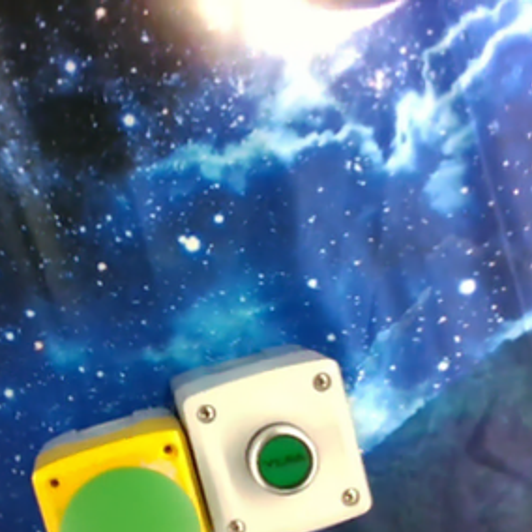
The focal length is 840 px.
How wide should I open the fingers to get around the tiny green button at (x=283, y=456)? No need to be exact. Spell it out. Twenty-three millimetres
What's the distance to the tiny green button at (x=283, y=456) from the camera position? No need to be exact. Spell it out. Three hundred fifty-seven millimetres
